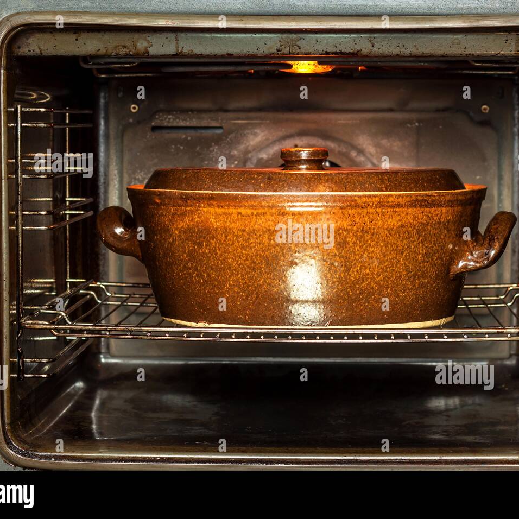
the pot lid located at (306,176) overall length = 27 cm.
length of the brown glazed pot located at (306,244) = 36 cm.
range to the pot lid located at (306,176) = 114 cm.
